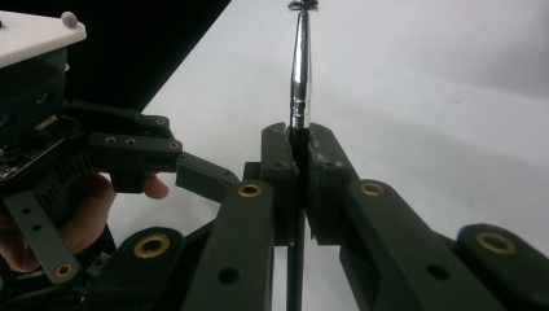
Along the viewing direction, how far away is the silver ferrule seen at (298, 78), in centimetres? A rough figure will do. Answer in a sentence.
The camera sees the silver ferrule seen at (298, 78) at a depth of 10 centimetres.
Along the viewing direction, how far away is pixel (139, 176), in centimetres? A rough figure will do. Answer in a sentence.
The camera sees pixel (139, 176) at a depth of 17 centimetres.
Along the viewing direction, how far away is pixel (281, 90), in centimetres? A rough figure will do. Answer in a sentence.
The camera sees pixel (281, 90) at a depth of 26 centimetres.
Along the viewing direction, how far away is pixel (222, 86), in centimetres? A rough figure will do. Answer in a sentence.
The camera sees pixel (222, 86) at a depth of 33 centimetres.
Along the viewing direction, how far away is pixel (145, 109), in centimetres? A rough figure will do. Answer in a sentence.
The camera sees pixel (145, 109) at a depth of 42 centimetres.
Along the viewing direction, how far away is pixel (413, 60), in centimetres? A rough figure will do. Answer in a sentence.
The camera sees pixel (413, 60) at a depth of 20 centimetres.
